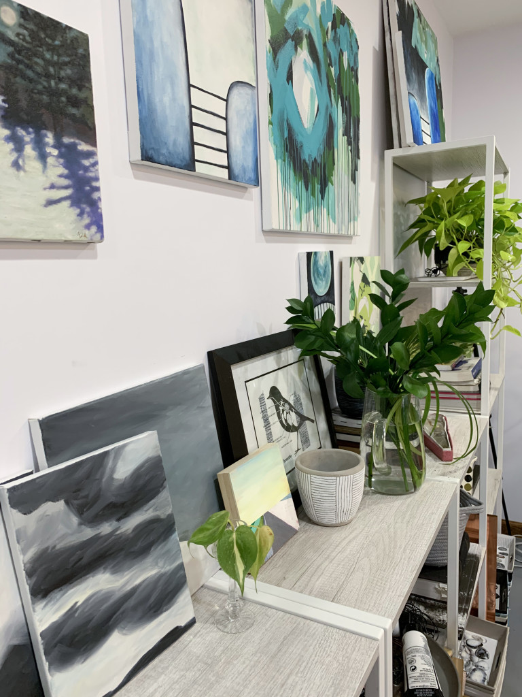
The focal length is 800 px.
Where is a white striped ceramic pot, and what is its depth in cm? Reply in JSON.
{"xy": [329, 485], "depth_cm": 156.8}
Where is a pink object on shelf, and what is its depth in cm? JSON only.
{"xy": [438, 438], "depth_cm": 195.7}
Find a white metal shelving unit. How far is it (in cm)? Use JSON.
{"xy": [398, 220], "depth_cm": 244.8}
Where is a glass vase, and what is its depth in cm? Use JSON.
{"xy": [393, 443], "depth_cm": 174.1}
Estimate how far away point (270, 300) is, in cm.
175.9
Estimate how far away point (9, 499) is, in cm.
116.1
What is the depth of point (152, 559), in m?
1.302
